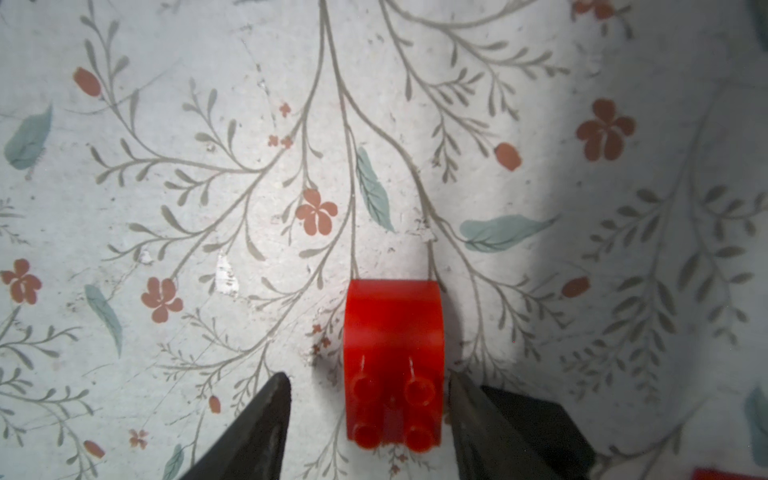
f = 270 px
The lone red curved brick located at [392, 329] sideways from the fingers: how far?
0.2 inches right.
What is the vertical displacement of the lone red curved brick from the gripper axis in the tool frame?
[A] 1.0 inches down
[B] 1.0 inches up
[B] 1.0 inches up
